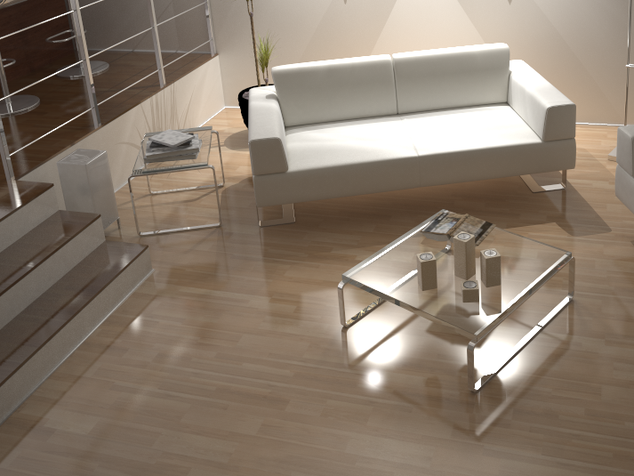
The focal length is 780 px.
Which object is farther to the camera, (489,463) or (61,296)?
(61,296)

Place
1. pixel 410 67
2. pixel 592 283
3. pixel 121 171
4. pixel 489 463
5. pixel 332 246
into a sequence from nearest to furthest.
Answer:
1. pixel 489 463
2. pixel 592 283
3. pixel 332 246
4. pixel 410 67
5. pixel 121 171

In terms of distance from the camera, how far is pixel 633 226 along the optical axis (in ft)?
13.3

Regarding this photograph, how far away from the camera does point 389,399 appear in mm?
3136

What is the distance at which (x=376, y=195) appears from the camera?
4.62m

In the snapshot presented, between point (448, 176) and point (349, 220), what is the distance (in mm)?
609

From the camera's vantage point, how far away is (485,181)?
4652 mm

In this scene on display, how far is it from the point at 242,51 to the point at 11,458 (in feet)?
11.9

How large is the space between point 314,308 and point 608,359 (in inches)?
50.7

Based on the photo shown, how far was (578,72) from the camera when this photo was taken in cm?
510

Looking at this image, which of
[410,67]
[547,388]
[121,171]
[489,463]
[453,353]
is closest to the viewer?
[489,463]

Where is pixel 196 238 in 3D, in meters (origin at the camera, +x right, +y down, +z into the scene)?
(-0.66, 0.00, 4.38)

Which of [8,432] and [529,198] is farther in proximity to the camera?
[529,198]

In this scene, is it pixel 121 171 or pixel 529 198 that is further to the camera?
pixel 121 171

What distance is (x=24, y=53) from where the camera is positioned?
5858 mm

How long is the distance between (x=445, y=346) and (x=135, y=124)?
2.71 metres

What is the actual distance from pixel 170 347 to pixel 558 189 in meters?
2.34

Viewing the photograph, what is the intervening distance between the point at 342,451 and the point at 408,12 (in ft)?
11.0

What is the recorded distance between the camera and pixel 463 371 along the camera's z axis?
127 inches

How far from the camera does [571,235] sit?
4026 millimetres

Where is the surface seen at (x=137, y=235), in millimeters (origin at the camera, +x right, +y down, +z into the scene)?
(-995, -25, 4477)

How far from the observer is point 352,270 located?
137 inches

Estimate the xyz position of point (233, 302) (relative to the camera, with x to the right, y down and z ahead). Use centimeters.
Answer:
(-39, 29, 381)
